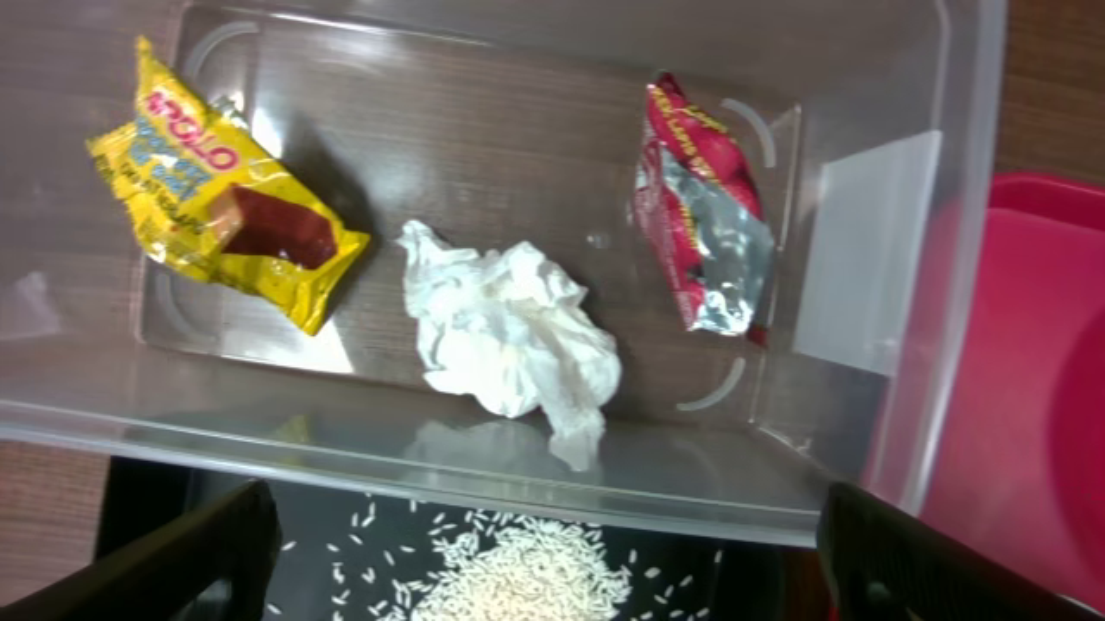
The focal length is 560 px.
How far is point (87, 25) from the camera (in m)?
0.25
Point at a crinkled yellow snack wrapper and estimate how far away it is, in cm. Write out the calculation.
Pixel: (228, 221)
Edges: (161, 261), (261, 148)
Size in the image = √((261 − 161)² + (261 − 148)²) = 151 px
True size ≈ 5.5 cm
Distance = focal length × true size / size in the image = 560 × 5.5 / 151 = 20.4 cm
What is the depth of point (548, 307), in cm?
22.9
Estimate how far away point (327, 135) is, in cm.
25.7
